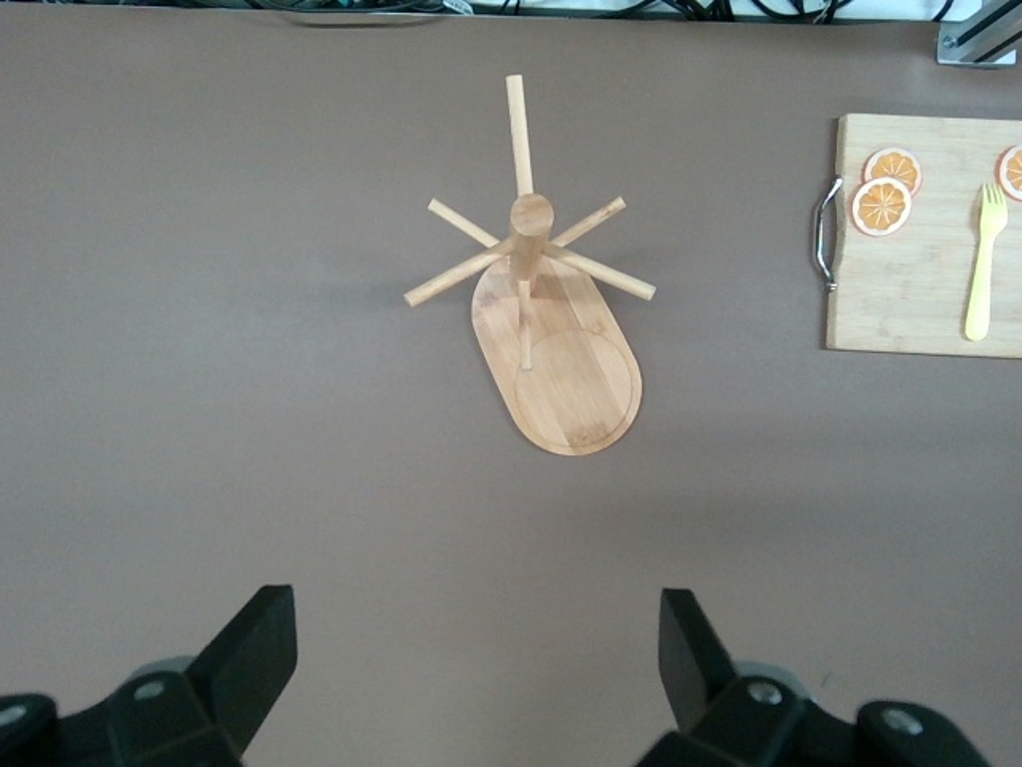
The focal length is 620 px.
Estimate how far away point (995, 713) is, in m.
0.656
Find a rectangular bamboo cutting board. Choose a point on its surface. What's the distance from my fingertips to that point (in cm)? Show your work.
Where the fingertips would meet: at (477, 624), depth ≈ 16.4 cm
Rectangular bamboo cutting board: at (899, 299), depth ≈ 62.6 cm
Forward = object depth − fingertip depth = 62.6 − 16.4 = 46.2 cm
Right of the fingertips ≈ 40.2 cm
Down from the fingertips ≈ -15.5 cm
Total distance = √(forward² + right² + down²) = √(46.2² + 40.2² + (-15.5)²) = 63.2 cm
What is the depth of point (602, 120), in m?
0.631
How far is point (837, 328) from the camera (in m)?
0.627
